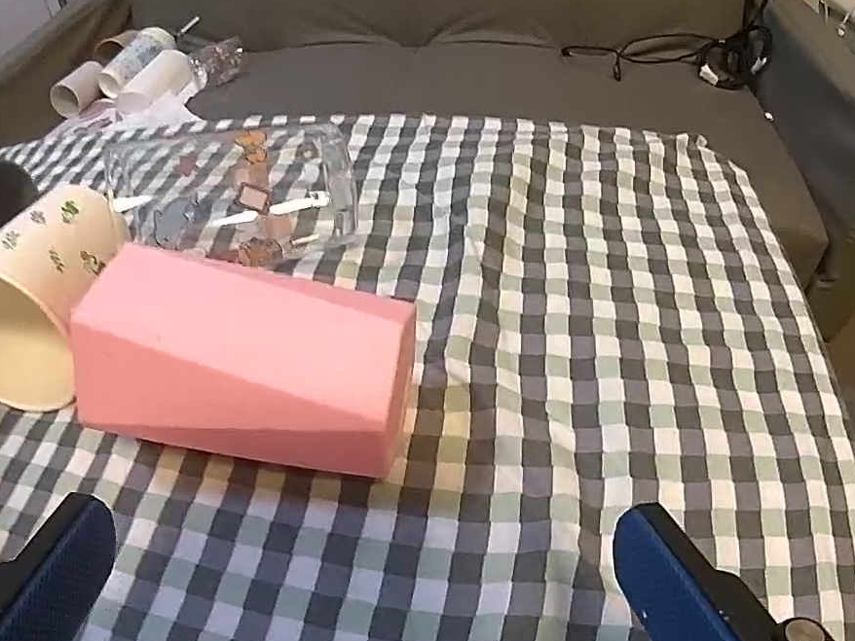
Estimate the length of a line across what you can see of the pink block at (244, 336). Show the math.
True size ≈ 5.4 cm
Endpoints: (221, 452), (258, 269)
Apparent size = √((258 − 221)² + (452 − 269)²) = 187 px
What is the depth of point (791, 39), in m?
0.640
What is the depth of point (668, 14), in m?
0.806
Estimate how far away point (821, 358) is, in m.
0.192
